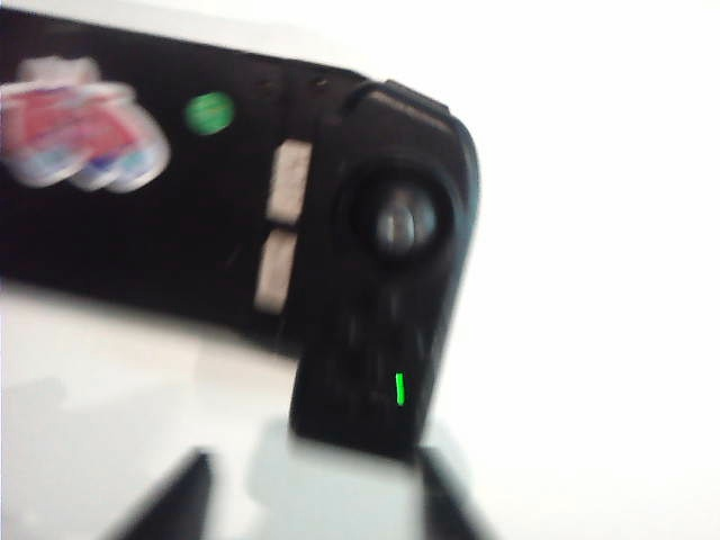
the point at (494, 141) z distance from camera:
6.4 inches
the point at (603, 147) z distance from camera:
6.3 inches
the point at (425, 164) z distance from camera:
5.2 inches
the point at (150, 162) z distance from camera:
5.9 inches
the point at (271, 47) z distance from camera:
6.3 inches
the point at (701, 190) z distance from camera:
6.3 inches
